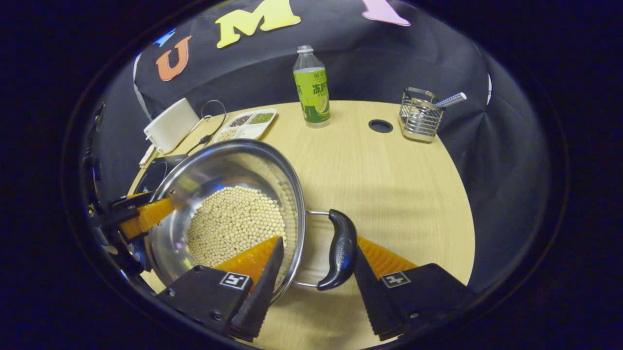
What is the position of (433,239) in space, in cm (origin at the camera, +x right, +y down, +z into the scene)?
(16.0, 9.2, 14.4)

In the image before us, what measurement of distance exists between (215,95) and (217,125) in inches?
10.24

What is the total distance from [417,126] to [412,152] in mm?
62

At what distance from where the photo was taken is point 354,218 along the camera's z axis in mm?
190

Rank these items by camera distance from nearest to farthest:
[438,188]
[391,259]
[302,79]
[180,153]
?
1. [391,259]
2. [438,188]
3. [302,79]
4. [180,153]

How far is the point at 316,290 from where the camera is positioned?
0.14 m

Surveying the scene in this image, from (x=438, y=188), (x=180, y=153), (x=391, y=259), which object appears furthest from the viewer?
(x=180, y=153)

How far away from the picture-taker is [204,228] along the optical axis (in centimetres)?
20.1

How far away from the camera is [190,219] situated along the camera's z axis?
20.9cm

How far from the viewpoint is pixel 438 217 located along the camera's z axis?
162 mm

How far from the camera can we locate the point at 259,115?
1.306 feet

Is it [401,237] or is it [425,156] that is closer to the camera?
[401,237]

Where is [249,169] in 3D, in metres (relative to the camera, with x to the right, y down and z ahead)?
(-0.097, -0.016, 0.226)

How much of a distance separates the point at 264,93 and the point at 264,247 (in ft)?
2.04

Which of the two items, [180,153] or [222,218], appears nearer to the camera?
[222,218]

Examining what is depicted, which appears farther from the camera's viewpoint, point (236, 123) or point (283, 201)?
point (236, 123)

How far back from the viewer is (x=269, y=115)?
38.4 cm

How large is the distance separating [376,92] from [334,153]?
0.40 meters

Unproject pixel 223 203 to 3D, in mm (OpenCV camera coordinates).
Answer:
(-149, 47, 226)

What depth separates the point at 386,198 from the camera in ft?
0.66

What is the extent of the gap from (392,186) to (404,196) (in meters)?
0.03

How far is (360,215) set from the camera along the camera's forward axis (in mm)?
191

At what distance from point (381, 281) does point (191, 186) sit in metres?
0.30
